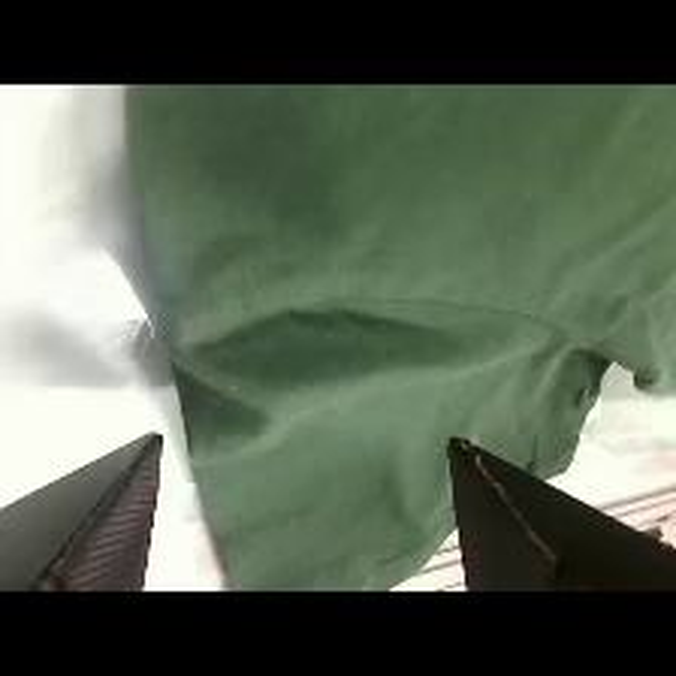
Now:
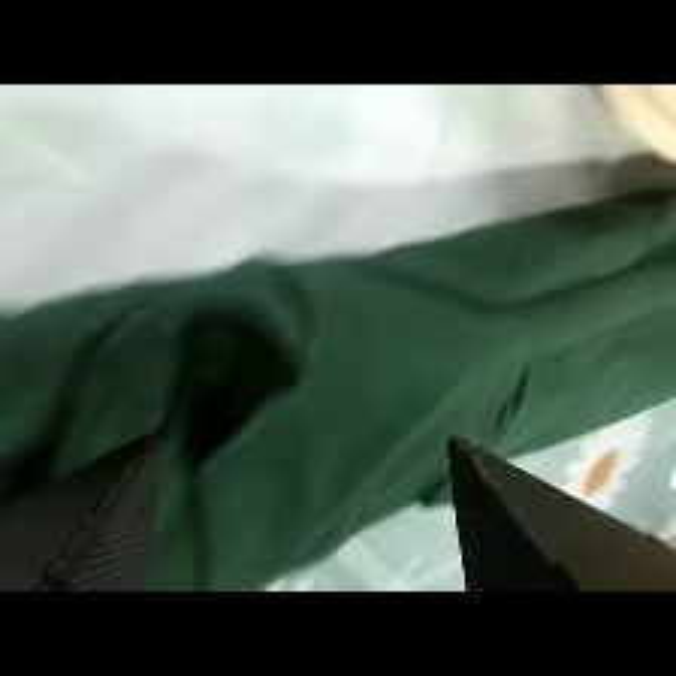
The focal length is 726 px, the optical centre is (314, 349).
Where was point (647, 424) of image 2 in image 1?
out of view
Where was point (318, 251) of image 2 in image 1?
out of view
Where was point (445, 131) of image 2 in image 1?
out of view
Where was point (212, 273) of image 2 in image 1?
out of view
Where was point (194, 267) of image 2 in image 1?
out of view
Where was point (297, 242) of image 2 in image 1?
out of view
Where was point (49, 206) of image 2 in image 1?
out of view
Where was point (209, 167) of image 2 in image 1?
out of view
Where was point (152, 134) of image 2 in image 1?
out of view
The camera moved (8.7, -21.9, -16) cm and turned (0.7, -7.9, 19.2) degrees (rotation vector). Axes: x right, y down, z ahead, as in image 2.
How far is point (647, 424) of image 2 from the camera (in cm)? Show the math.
Same point in image 1: out of view, so can't triangulate
Depth: about 53.6 cm
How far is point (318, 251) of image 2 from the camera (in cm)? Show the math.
Same point in image 1: out of view, so can't triangulate
Depth: about 25.7 cm
